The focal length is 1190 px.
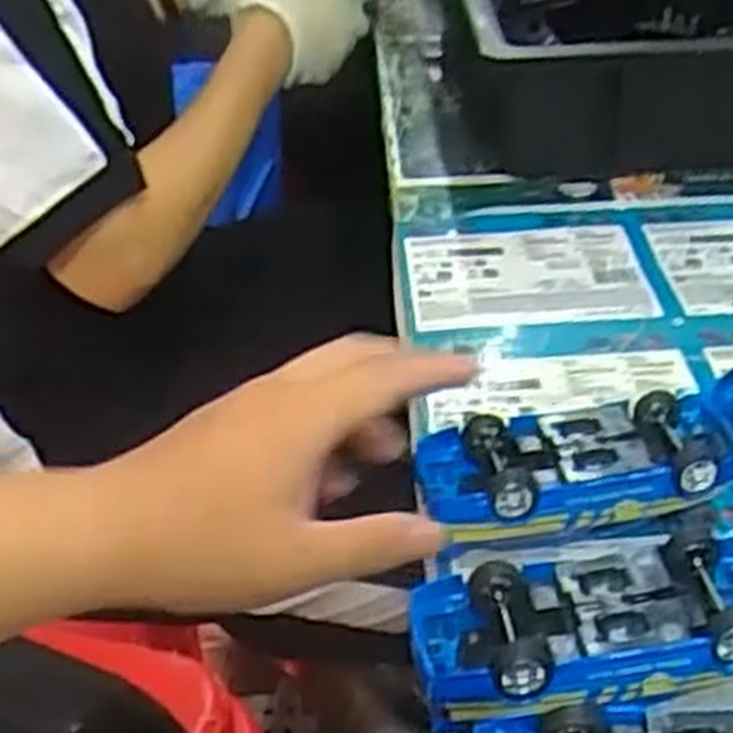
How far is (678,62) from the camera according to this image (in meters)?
0.822

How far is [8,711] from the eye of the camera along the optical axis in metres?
0.594

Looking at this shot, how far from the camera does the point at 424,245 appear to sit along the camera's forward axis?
753 mm

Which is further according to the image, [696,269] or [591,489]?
[696,269]

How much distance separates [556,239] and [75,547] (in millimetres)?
444

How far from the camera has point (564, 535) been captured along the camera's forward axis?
48.9cm

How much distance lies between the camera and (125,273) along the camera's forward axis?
787mm

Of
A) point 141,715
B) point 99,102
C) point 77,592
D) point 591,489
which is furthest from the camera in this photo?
point 99,102

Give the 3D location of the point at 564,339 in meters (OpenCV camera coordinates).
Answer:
(0.111, -0.015, 0.663)

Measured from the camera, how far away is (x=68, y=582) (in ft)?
1.328

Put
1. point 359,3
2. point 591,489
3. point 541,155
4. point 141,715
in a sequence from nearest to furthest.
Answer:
point 591,489 < point 141,715 < point 541,155 < point 359,3

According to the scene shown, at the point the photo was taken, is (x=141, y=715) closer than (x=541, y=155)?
Yes

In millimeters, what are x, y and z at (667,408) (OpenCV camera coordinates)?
(134, 19, 522)

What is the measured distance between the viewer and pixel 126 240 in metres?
0.771

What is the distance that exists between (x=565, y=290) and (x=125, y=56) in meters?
0.688

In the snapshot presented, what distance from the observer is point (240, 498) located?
41.7 centimetres

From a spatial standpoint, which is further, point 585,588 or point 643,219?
point 643,219

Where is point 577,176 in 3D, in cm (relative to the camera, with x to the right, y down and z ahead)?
(15.3, -13.7, 85.8)

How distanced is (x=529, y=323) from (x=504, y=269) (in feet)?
0.203

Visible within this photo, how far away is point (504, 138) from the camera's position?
2.743 ft

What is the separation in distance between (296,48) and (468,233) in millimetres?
302

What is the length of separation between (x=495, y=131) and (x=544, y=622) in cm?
47.9

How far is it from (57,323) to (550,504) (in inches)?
16.28
